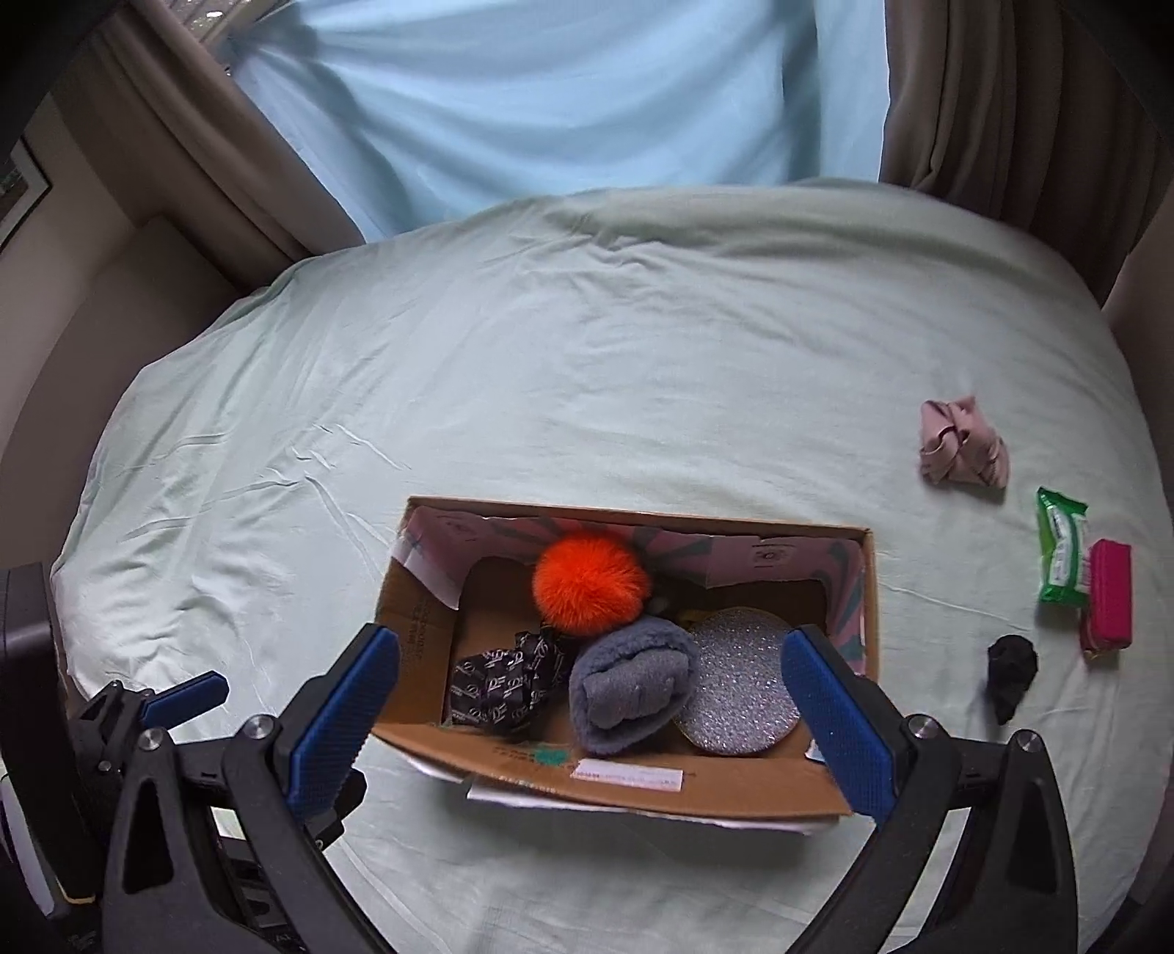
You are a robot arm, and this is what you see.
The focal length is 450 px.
Considering only the image's vertical axis, the way the open cardboard box near (734, 797) lies from the orange pom-pom is down.
If the glittery silver disc were picked up and set down at the black patterned scrunchie, it would have traveled across the image to the left.
direction to move the pink cloth near (963, 445) to reach the orange pom-pom, left or right: left
The photo shows the pink cloth near (963, 445), relative to the open cardboard box near (734, 797), on the right.
In image terms, the vertical direction the pink cloth near (963, 445) must move to reach the open cardboard box near (734, 797) is down.
